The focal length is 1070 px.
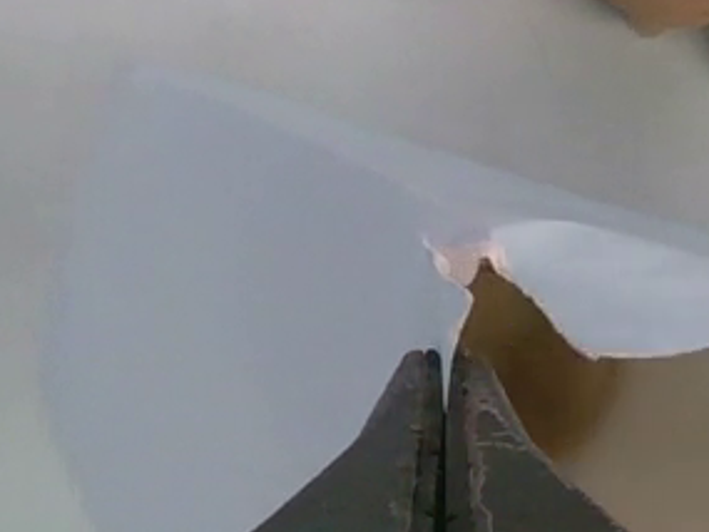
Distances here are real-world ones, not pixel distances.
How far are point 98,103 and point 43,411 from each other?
0.493ft

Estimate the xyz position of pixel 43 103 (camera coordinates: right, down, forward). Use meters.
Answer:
(-0.144, -0.077, 0.516)

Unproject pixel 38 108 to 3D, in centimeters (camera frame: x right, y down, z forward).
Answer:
(-14.6, -7.4, 51.4)

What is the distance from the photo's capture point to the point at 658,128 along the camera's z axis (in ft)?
1.740

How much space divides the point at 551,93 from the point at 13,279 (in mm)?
270

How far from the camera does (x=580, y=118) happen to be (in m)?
0.529

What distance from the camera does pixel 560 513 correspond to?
8.8 cm

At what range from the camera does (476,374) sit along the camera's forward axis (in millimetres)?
131

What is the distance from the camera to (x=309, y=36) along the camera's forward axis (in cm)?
53.9

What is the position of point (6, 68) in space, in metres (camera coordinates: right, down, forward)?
(-0.163, -0.094, 0.522)

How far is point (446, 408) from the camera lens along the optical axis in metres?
0.121

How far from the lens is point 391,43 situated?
0.541m

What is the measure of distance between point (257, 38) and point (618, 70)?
0.606ft

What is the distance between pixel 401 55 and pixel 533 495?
1.524ft

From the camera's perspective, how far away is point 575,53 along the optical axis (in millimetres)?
545

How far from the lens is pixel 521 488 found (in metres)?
0.093
